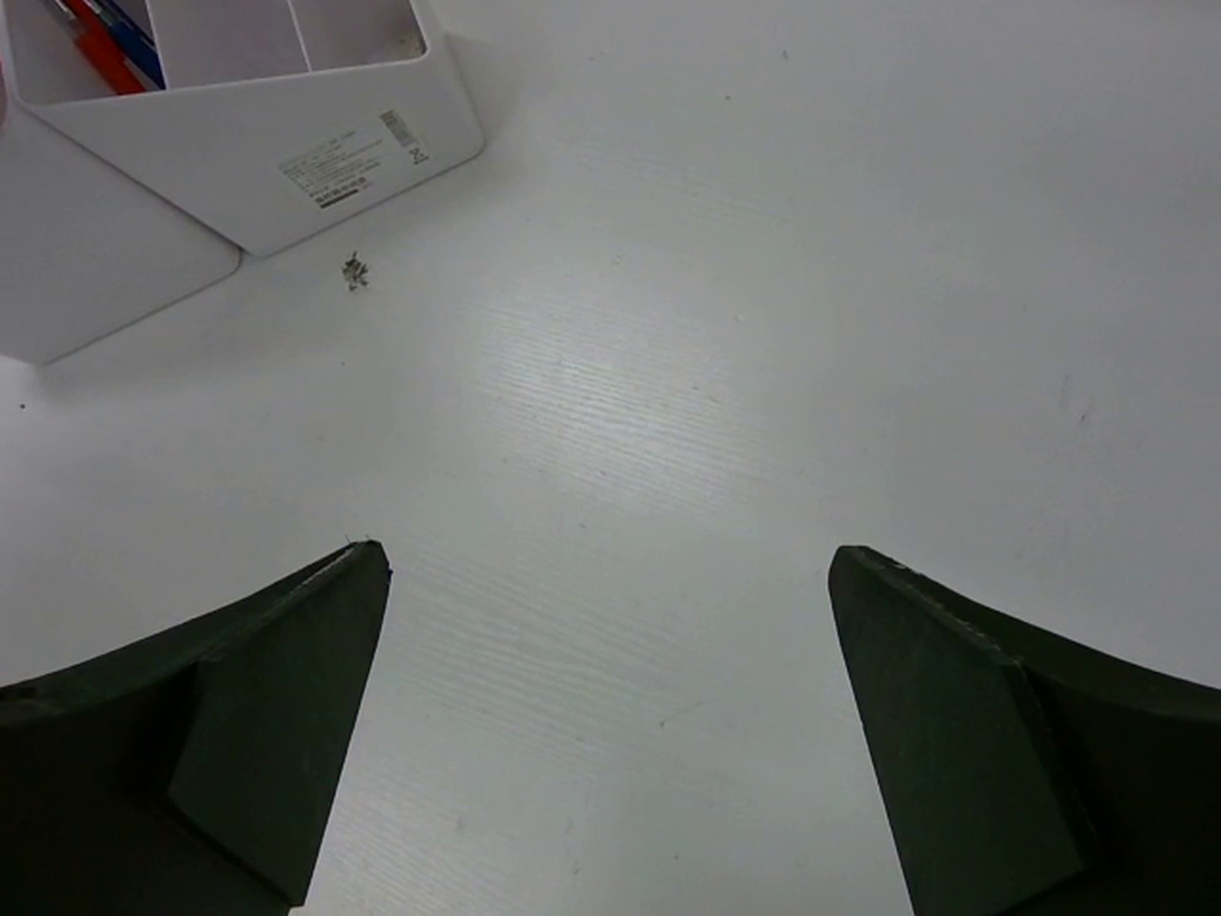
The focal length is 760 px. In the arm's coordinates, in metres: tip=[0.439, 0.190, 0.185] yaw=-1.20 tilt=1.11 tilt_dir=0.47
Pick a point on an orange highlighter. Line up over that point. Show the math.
Orange highlighter: at (90, 37)
Going straight down, the gripper lands at: (693, 602)
Offset right in the picture ≈ -0.246 m
Offset up in the picture ≈ 0.240 m
Picture right, in the arm's axes = (cos(yaw), sin(yaw)) = (cos(-1.20), sin(-1.20)) = (0.362, -0.932)
Picture up, in the arm's axes = (-sin(yaw), cos(yaw)) = (0.932, 0.362)
Move = offset right · picture right + offset up · picture up = -0.246 · (0.362, -0.932) + 0.240 · (0.932, 0.362) = (0.135, 0.316) m
Goal = tip + move = (0.439, 0.190) + (0.135, 0.316) = (0.574, 0.506) m
Distance to move = √(0.135² + 0.316²) = 0.344 m
Lined up to begin with (within 0.02 m)? 0.344 ≥ 0.02, so no
